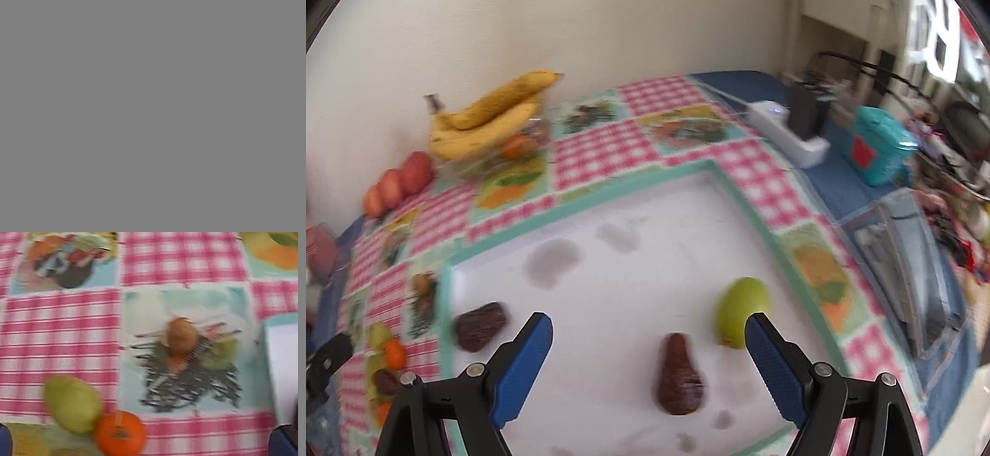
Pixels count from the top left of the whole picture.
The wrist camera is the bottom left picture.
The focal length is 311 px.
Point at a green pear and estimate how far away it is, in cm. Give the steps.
Pixel: (72, 406)
Edges: (58, 426), (82, 380)
Span in pixels = √((82 − 58)² + (426 − 380)²) = 52 px
True span ≈ 3.7 cm
Distance from the camera = focal length × true span ÷ span in pixels = 311 × 3.7 ÷ 52 = 22.1 cm
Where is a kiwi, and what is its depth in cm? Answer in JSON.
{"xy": [181, 335], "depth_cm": 23.8}
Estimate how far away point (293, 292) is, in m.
0.27
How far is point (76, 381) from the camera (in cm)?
21.9
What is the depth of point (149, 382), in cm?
24.4
